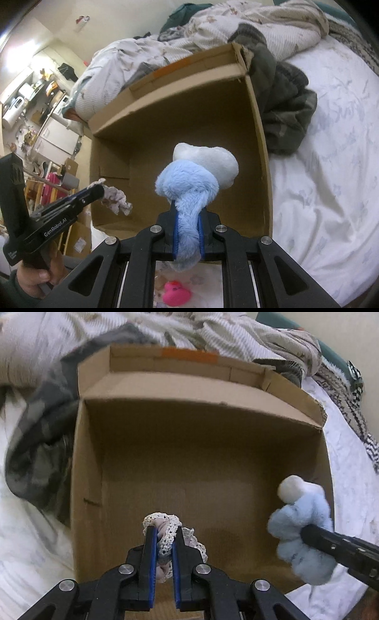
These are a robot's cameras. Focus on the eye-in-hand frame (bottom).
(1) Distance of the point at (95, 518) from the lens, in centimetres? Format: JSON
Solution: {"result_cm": 18.2}
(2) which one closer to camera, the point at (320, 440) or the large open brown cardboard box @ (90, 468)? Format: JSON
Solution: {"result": "large open brown cardboard box @ (90, 468)"}
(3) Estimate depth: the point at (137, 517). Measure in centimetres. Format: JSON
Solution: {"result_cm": 22.2}
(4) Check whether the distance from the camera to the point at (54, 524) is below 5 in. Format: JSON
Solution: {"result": false}
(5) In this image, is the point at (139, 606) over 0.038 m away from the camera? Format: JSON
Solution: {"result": true}
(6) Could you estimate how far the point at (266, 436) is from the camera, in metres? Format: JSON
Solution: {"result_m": 0.241}
